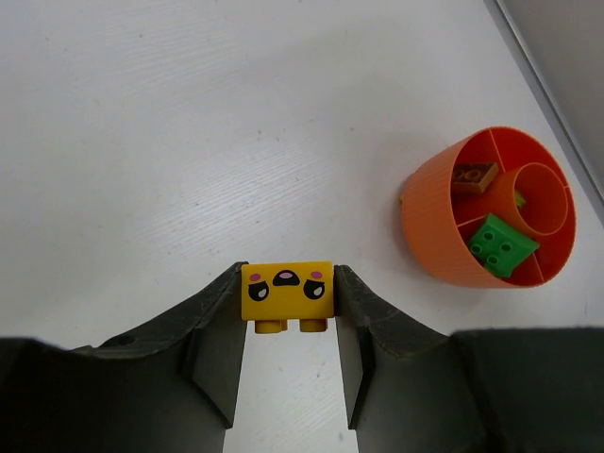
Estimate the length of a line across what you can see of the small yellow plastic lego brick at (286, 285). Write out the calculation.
True size ≈ 1.9 cm
Edge pixels: (286, 263), (288, 319)
Size in pixels = √((288 - 286)² + (319 - 263)²) = 56 px
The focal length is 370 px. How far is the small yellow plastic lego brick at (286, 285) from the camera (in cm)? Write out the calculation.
Distance from the camera = focal length × true size / size in pixels = 370 × 1.9 / 56 = 12.6 cm
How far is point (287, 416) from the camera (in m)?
0.329
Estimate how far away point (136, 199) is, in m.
0.317
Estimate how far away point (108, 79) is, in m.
0.325
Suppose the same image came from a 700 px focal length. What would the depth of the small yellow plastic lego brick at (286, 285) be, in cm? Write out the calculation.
Distance from the camera = focal length × true size / size in pixels = 700 × 1.9 / 56 = 23.8 cm
